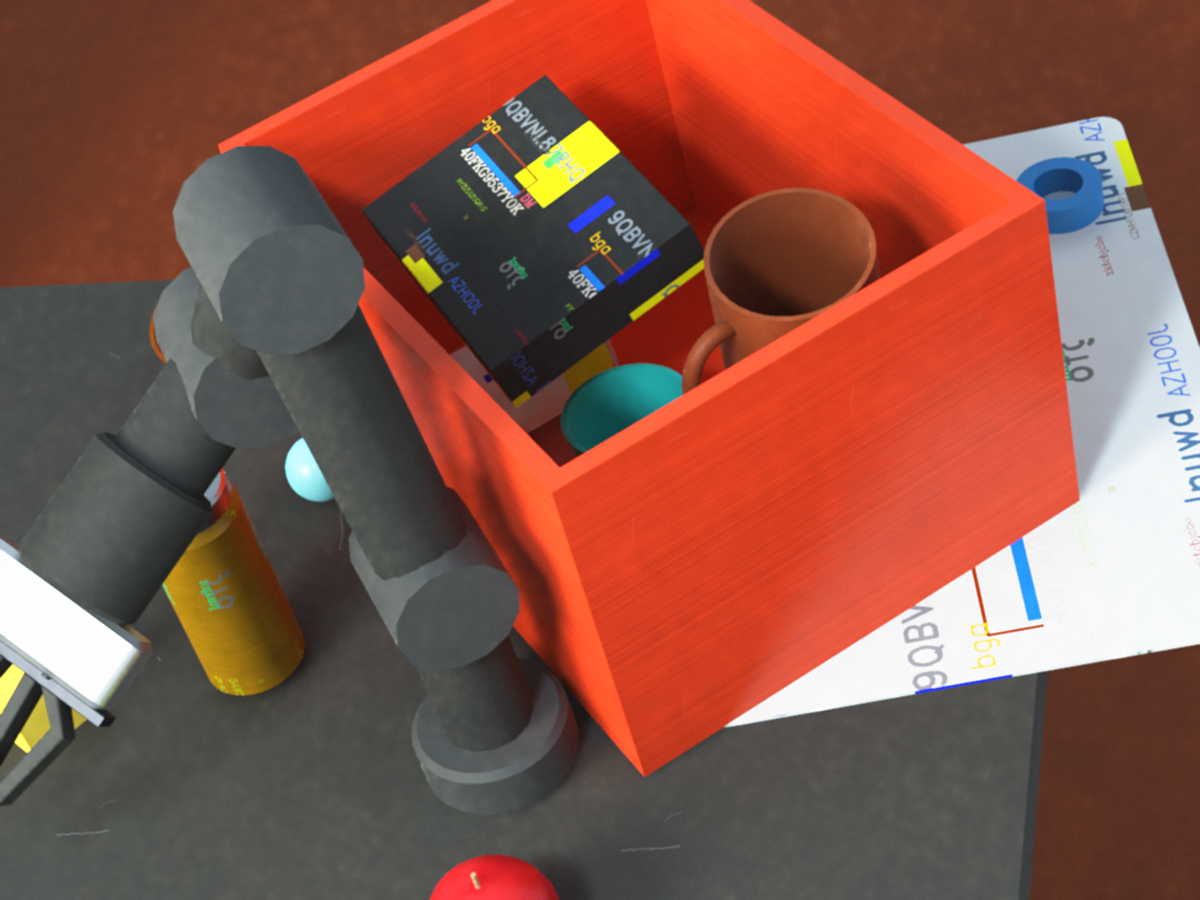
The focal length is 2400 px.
| shallower of the point at x=1048, y=333 and the point at x=44, y=223 | point at x=1048, y=333 |
| shallower of the point at x=1003, y=389 and the point at x=1001, y=161 | point at x=1003, y=389 |
| shallower of the box located at x=535, y=239 and the point at x=321, y=417 | point at x=321, y=417 |
| the jar located at x=234, y=601 camera distance (m) | 1.35 |
| the point at x=698, y=728 depth value (m) | 1.30 |
